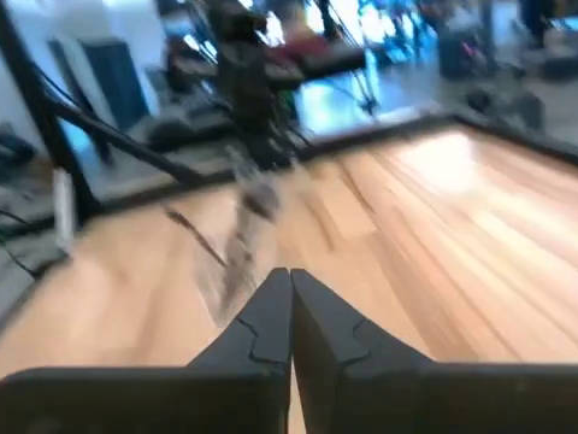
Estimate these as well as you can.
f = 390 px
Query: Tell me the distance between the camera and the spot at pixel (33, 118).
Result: 64.3 cm
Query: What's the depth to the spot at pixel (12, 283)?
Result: 55.8 cm
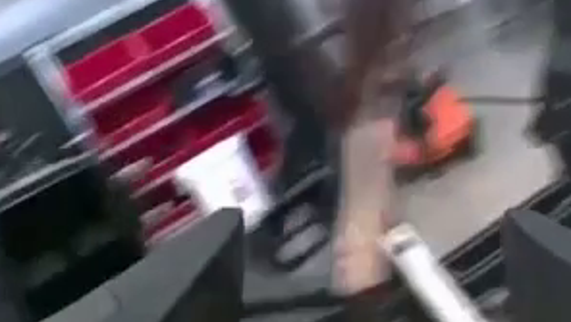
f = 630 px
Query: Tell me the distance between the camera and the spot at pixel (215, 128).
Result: 406.6 cm
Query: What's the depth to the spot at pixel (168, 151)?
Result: 402.1 cm
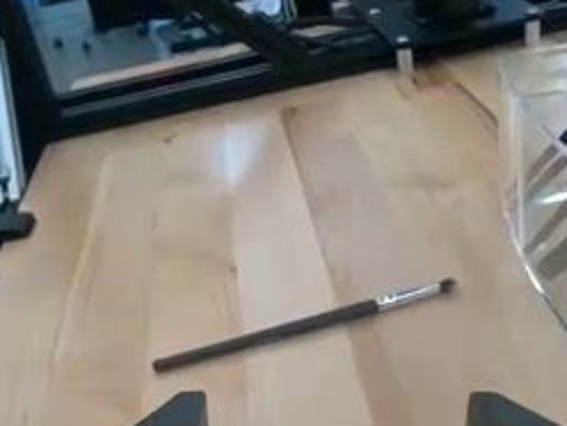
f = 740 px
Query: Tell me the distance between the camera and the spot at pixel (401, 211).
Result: 41.6 cm
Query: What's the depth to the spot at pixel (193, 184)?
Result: 50.2 cm
